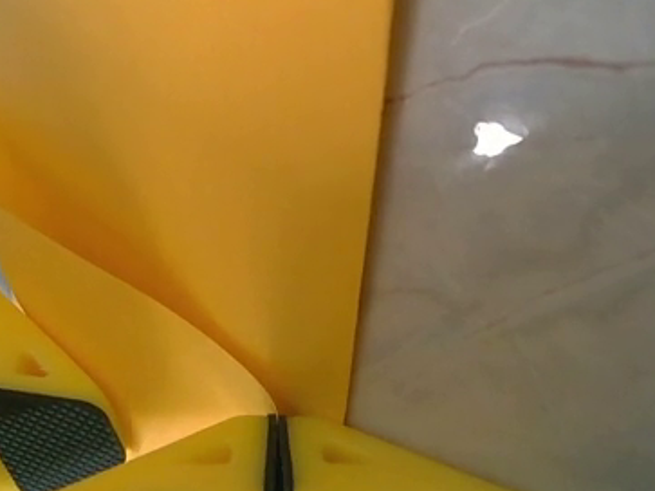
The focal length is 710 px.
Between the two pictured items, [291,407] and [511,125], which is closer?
[511,125]

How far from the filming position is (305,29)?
61mm

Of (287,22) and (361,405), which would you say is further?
(361,405)

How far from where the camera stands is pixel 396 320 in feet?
0.242

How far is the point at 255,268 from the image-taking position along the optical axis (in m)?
0.083

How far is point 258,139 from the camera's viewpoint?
0.072m

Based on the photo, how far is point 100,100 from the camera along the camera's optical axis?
9.0 cm

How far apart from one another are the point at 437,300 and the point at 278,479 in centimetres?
3.3

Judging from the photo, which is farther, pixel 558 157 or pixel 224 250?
pixel 224 250

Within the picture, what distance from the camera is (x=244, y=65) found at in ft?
0.222

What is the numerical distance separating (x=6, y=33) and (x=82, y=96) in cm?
2.0

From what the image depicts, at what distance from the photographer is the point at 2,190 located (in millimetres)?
117

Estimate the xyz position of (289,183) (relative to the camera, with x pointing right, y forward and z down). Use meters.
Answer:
(-0.004, 0.072, -0.006)

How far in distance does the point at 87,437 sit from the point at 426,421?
0.060 metres

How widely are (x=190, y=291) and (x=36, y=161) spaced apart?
38mm

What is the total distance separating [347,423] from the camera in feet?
0.294

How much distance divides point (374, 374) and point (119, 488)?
2.9 cm

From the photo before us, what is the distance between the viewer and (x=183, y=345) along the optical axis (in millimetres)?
102

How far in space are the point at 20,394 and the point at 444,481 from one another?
6.5 cm

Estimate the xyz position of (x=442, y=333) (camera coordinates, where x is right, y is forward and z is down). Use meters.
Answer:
(0.011, 0.070, 0.008)

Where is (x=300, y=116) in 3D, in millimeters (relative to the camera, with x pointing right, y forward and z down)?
(-3, 66, -12)
